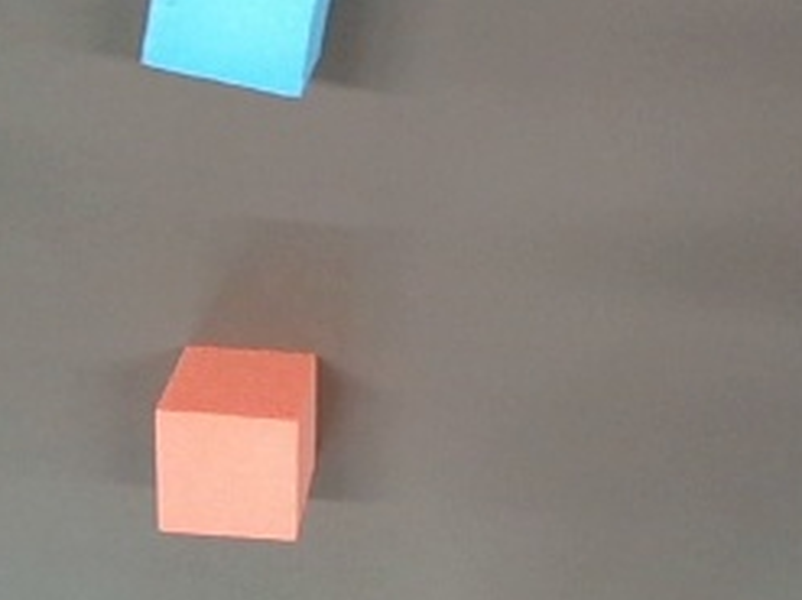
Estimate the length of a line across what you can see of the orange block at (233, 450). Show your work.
Physical size ~ 8.5 cm
Opposite edges: (228, 535), (241, 348)
Size in pixels = sqrt((241 - 228)**2 + (535 - 348)**2) = 187 px
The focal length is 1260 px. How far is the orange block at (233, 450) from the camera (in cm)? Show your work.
Distance = focal length * physical size / size in pixels = 1260 * 8.5 / 187 = 57.3 cm
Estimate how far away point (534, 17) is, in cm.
52.4
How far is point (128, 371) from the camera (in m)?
0.59
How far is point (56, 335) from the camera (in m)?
0.58
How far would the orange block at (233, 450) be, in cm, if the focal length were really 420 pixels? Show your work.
Distance = focal length * physical size / size in pixels = 420 * 8.5 / 187 = 19.1 cm
